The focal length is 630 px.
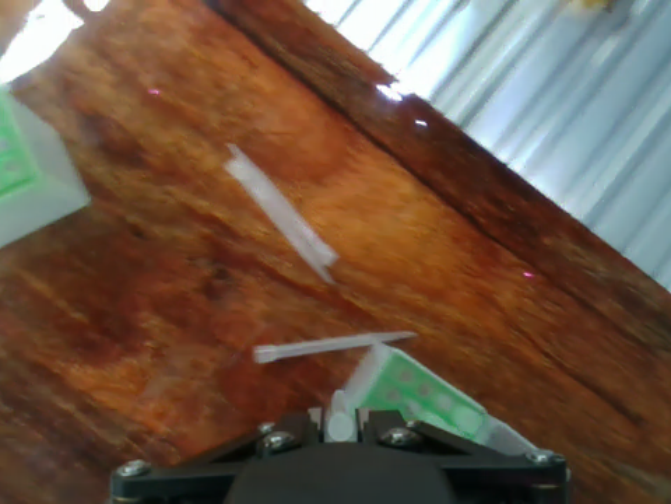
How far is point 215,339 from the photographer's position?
58.3 centimetres

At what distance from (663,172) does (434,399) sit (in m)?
0.318

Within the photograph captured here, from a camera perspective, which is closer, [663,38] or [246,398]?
[246,398]

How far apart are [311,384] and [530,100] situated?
0.345 meters

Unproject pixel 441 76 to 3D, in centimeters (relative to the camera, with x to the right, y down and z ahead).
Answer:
(10.2, -17.0, 60.9)

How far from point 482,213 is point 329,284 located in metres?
0.163

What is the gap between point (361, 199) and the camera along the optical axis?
1.959 ft

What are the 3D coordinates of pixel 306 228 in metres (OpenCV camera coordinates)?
(-0.027, -0.022, 0.593)

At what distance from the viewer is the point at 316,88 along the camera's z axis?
23.63 inches

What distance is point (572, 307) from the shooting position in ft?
1.979

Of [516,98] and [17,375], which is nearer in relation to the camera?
[17,375]

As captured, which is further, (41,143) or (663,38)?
(663,38)

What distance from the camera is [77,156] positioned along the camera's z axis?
0.585 metres

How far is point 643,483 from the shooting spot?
23.50 inches

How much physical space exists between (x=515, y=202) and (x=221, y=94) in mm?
298

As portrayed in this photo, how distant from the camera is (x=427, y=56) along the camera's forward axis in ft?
1.998

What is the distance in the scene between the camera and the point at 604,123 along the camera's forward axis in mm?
617

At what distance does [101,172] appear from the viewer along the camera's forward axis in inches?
23.02

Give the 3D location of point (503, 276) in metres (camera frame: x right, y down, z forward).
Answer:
(0.161, 0.023, 0.601)

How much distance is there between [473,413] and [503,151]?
249mm

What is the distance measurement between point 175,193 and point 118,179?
0.174 feet
